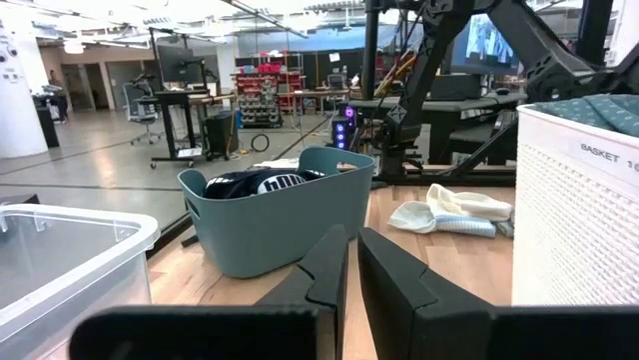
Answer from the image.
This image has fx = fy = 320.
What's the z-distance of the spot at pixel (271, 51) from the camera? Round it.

449 cm

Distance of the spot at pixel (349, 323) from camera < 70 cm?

Yes

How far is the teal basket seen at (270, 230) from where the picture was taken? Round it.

36 cm

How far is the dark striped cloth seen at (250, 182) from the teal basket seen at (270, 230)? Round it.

10 cm

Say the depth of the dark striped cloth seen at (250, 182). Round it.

43 cm

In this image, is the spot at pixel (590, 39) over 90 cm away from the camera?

No

